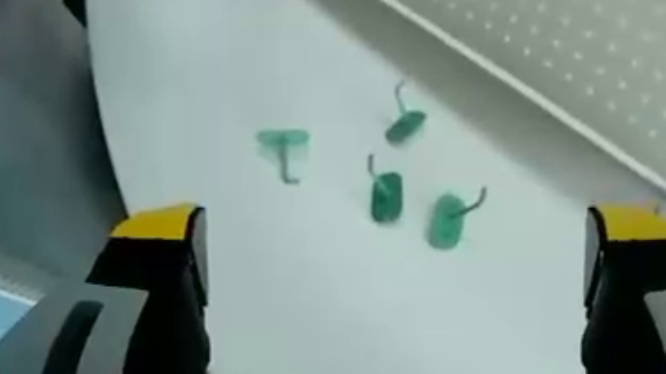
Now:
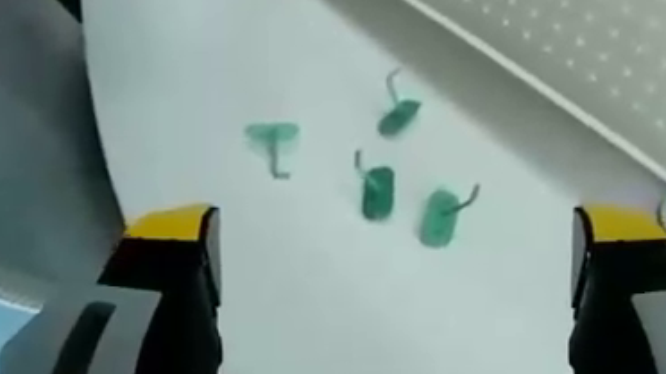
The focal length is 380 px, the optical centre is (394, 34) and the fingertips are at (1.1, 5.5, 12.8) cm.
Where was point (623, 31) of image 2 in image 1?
[619, 45]
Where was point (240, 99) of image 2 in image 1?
[248, 106]
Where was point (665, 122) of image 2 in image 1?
[658, 132]
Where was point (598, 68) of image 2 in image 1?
[596, 82]
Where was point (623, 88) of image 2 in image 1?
[619, 100]
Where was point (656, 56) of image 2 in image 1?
[650, 68]
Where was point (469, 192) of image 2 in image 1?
[476, 196]
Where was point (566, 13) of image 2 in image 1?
[565, 30]
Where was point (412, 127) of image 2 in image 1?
[418, 136]
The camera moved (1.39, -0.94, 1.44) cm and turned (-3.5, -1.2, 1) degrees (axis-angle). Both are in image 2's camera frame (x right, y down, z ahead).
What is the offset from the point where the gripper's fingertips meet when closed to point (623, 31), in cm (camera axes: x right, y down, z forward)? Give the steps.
Match in image 1: (619, 45)
Lens distortion: too large to triangulate
Depth by eye ≈ 27.1 cm
Right of the camera ≈ 18.8 cm
Down from the camera ≈ -0.2 cm
Offset = (right, down, depth) − fingertips = (18.8, -0.2, 27.1) − (1.1, 5.5, 12.8) = (17.7, -5.7, 14.3) cm
Would the fingertips close on that exact spot? no
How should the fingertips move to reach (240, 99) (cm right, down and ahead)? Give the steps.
Match in image 1: (248, 106)
Lens distortion: too large to triangulate
Depth by eye ≈ 32.9 cm
Right of the camera ≈ -14.3 cm
Down from the camera ≈ 6.1 cm
Offset = (right, down, depth) − fingertips = (-14.3, 6.1, 32.9) − (1.1, 5.5, 12.8) = (-15.4, 0.6, 20.1) cm
Would the fingertips close on that exact spot? no
